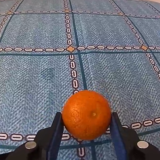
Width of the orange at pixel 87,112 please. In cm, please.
The orange at pixel 87,112 has a width of 3.8 centimetres.
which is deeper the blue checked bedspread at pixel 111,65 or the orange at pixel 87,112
Seen from the camera, of the blue checked bedspread at pixel 111,65 and the orange at pixel 87,112 the further one is the blue checked bedspread.
